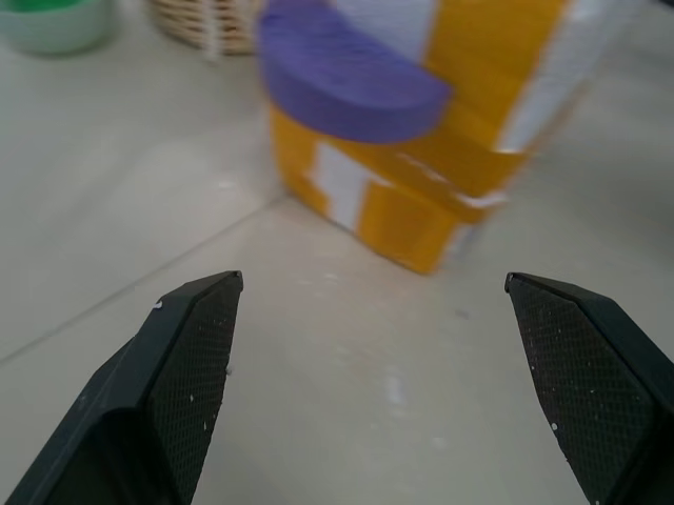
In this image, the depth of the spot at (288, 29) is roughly 7.4 in.
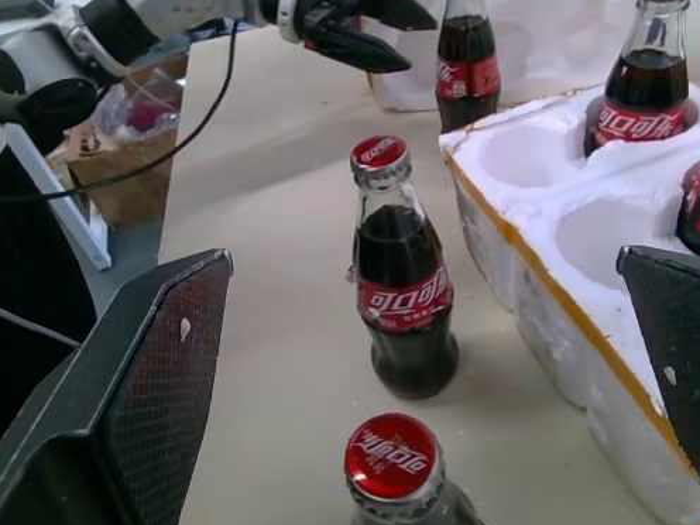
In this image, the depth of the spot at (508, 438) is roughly 12.9 in.
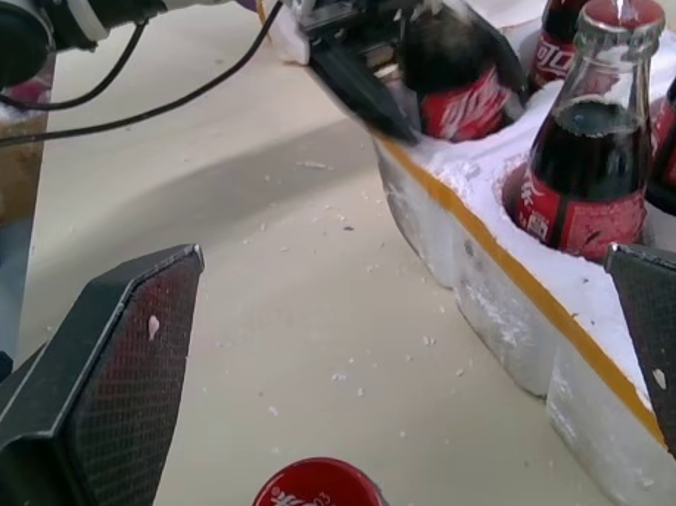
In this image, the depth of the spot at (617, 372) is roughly 8.0 in.
